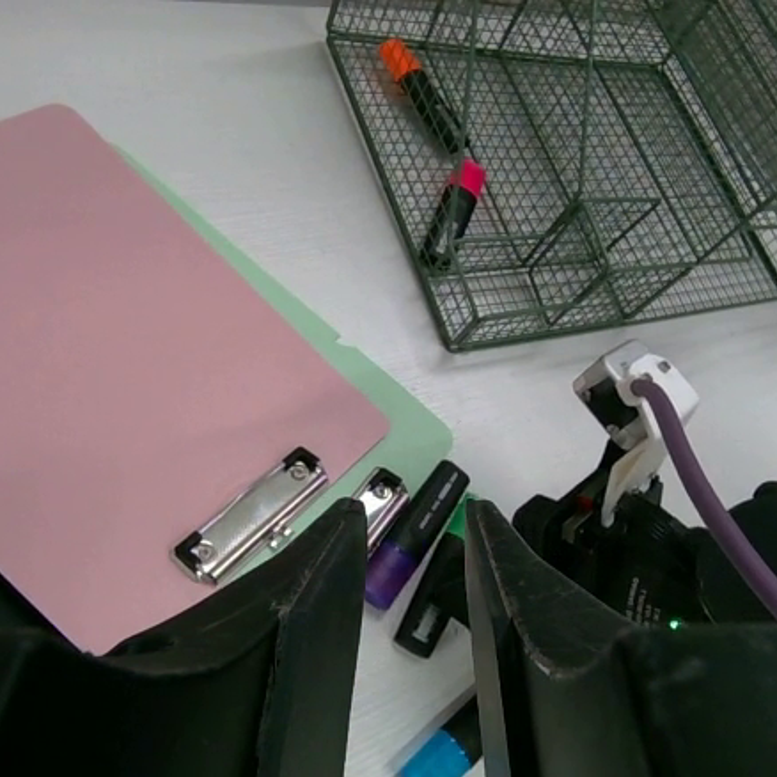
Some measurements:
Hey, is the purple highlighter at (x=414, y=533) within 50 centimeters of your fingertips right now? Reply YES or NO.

YES.

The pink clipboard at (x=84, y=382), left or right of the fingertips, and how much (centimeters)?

Left 19.2 centimeters.

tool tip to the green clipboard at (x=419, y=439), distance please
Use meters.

Approximately 0.310 meters.

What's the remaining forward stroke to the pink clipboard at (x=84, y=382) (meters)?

Approximately 0.184 meters.

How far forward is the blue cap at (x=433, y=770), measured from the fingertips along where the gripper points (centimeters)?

Approximately 1.2 centimeters.

